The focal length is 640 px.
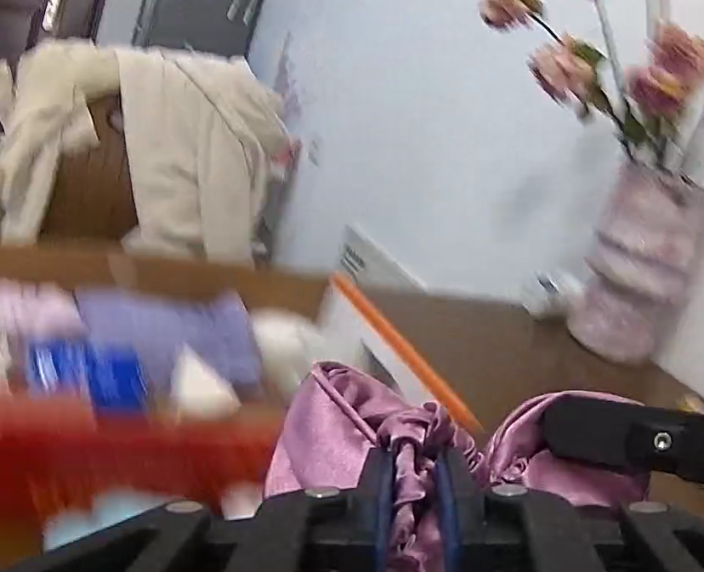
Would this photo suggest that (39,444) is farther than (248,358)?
No

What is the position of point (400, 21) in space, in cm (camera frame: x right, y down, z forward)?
(11.0, -67.2, 151.3)

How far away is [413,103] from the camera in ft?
4.60

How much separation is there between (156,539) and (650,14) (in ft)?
3.10

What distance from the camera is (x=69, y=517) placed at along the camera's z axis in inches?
10.14

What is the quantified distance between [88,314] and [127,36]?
4.23 meters

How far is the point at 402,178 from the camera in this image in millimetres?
1410

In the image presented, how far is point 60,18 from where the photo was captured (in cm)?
379.5

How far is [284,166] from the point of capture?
2051mm

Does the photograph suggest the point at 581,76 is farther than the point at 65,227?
No

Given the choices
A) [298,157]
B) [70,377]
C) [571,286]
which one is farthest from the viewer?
[298,157]

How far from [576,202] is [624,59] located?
23.3 cm

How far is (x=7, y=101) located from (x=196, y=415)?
0.88 metres

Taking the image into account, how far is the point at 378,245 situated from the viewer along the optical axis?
58.19 inches

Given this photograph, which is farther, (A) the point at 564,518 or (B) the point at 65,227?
(B) the point at 65,227

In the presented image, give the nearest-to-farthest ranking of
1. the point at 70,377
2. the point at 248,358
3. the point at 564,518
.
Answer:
the point at 564,518, the point at 70,377, the point at 248,358

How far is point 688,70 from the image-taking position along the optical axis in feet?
1.77

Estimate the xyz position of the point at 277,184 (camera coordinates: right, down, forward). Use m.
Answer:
(-0.250, -0.336, 2.092)

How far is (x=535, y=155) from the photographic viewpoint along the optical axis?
1016mm

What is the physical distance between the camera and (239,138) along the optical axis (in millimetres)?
1082

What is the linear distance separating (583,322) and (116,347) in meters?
0.56

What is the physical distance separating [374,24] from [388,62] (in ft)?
0.62

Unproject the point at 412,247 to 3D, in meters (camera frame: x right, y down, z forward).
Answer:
(0.129, -0.082, 1.348)
